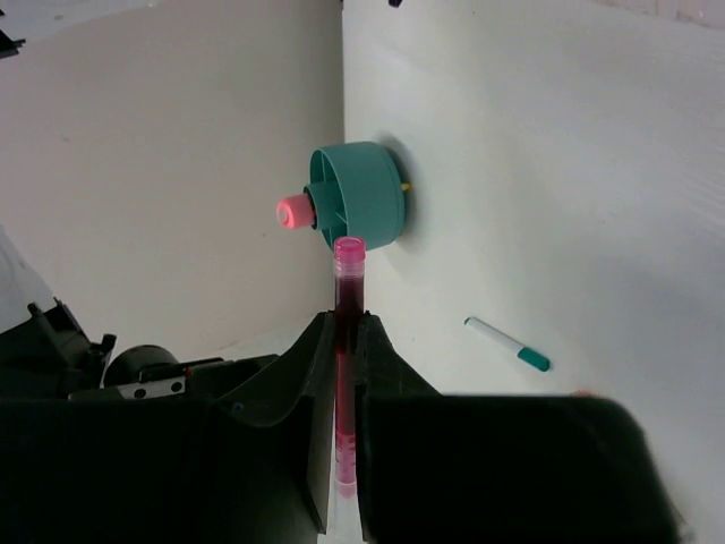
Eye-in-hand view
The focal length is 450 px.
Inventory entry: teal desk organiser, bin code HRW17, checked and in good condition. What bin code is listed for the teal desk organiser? HRW17
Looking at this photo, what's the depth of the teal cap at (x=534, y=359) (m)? 0.412 m
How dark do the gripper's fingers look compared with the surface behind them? The fingers are nearly black with little visible detail, while the surface behind them is much brighter.
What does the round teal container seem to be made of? It seems to be made of plastic.
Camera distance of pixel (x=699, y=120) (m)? 0.236 m
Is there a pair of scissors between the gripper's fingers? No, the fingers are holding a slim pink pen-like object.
